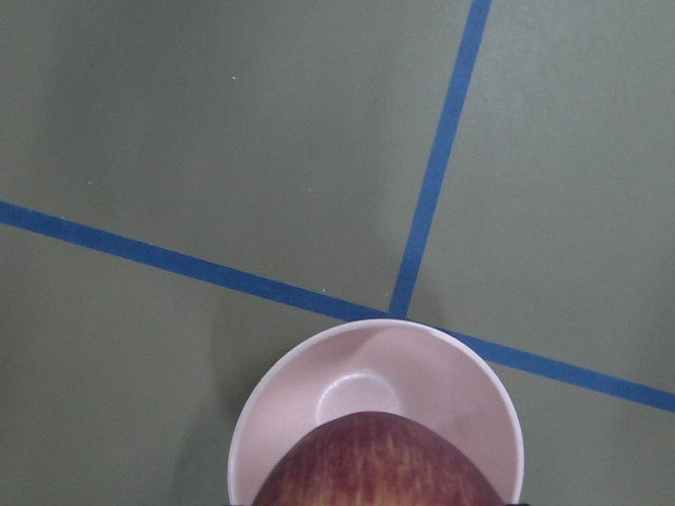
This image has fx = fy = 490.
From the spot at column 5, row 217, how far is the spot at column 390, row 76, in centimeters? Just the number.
20
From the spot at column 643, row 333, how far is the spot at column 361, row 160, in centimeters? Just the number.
18
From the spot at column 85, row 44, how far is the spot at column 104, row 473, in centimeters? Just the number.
21
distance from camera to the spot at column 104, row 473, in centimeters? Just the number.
25
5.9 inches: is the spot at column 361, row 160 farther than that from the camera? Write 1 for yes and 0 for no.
1
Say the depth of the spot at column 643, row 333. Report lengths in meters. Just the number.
0.27
